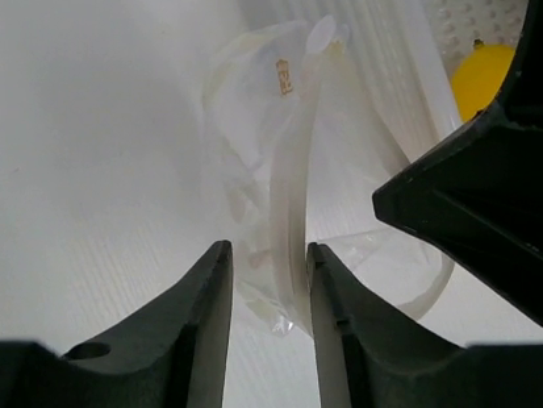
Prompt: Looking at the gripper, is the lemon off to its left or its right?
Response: right

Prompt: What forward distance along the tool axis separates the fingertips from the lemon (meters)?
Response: 0.169

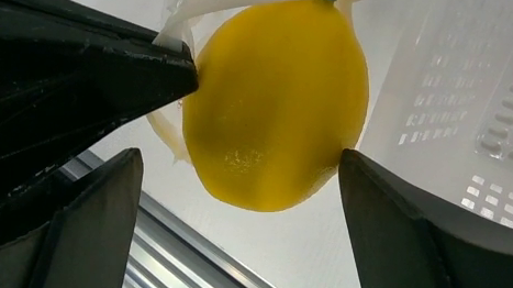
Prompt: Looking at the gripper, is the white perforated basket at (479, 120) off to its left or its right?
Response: right

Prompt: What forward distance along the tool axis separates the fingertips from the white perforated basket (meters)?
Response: 0.082

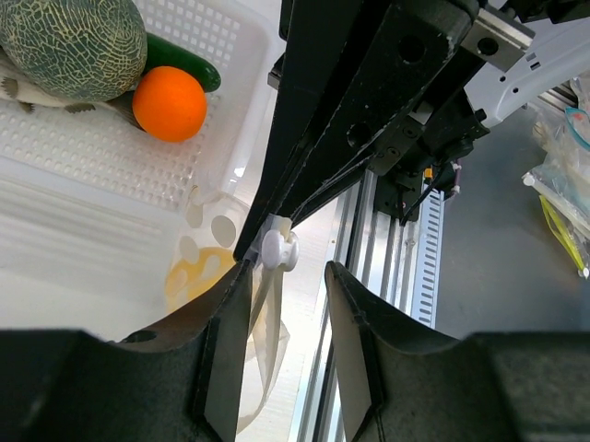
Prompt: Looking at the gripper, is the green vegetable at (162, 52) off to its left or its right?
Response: left

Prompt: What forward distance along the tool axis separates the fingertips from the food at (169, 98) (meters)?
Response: 0.243

